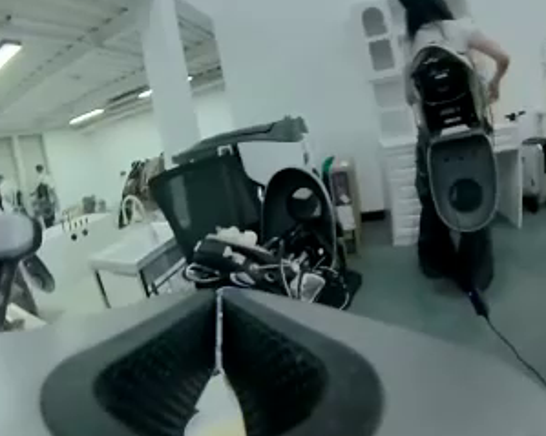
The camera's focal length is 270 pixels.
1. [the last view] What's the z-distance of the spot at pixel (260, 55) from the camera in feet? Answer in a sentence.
That's 7.5ft.
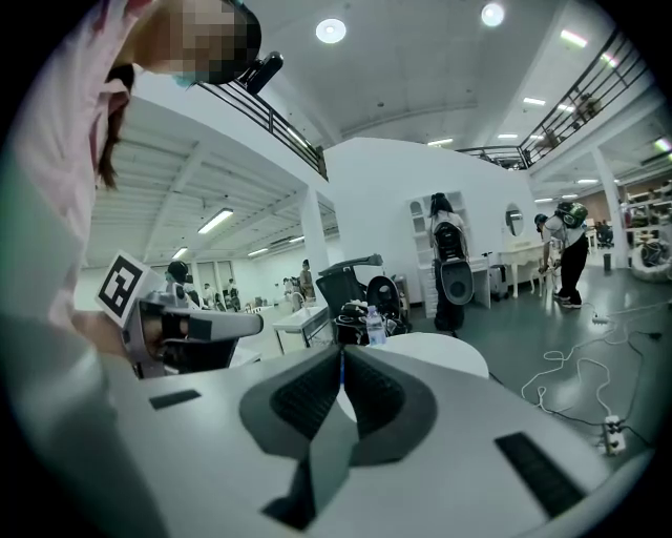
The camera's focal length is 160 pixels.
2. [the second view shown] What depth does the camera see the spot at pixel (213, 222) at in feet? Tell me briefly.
Looks like 7.6ft.
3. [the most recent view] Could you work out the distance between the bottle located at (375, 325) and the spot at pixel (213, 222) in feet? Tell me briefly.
Roughly 10.3ft in a straight line.
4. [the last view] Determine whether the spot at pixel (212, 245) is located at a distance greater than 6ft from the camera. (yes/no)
yes
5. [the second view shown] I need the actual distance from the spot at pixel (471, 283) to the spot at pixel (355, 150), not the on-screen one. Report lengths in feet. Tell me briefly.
approx 10.3ft
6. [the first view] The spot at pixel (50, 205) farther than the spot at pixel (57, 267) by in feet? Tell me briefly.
4.6ft more distance.
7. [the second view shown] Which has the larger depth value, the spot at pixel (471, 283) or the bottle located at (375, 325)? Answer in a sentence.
The spot at pixel (471, 283) is further.
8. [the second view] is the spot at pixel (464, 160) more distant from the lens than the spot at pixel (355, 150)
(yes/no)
no
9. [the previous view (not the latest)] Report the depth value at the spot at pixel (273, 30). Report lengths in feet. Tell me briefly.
Looks like 7.1ft.
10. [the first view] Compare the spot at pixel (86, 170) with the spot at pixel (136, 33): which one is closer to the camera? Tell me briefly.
The spot at pixel (136, 33).
